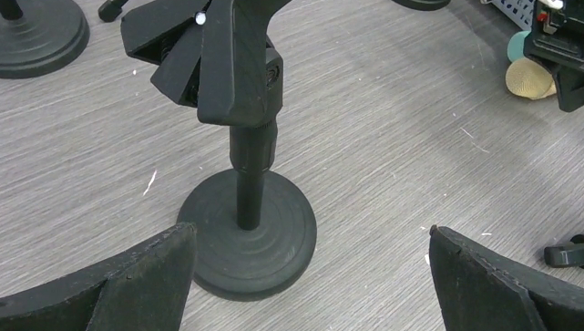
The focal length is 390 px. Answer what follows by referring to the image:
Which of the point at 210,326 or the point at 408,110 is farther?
the point at 408,110

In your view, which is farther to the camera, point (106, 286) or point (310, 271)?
point (310, 271)

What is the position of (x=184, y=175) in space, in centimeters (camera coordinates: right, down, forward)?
(-9.0, 0.9, 33.8)

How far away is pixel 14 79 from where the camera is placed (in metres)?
0.367

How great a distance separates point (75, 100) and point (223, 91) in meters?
0.296

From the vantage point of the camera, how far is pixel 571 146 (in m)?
0.412

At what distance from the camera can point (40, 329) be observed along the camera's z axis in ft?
0.224

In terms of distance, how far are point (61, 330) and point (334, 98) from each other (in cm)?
35.6

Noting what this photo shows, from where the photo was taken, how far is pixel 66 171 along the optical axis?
327 mm

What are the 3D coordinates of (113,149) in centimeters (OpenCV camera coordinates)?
(-15.0, -1.3, 34.3)

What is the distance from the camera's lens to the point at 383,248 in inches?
12.73

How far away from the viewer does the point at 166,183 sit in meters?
0.331

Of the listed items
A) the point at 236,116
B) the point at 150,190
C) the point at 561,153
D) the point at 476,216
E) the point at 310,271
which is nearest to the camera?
the point at 236,116

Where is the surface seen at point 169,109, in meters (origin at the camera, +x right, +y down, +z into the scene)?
(-0.111, -0.050, 0.371)

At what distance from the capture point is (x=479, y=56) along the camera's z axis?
1.543 ft

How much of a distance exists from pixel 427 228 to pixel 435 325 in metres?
0.082

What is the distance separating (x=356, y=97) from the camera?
0.409 meters

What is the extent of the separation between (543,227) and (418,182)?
0.126m

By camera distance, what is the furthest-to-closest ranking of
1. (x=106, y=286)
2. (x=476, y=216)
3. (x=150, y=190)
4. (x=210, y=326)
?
(x=476, y=216) > (x=150, y=190) > (x=210, y=326) > (x=106, y=286)

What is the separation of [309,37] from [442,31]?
6.83 inches

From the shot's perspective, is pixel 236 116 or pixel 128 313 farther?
pixel 236 116

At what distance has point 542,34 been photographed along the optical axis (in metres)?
0.336

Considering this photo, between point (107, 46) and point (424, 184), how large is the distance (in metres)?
0.334
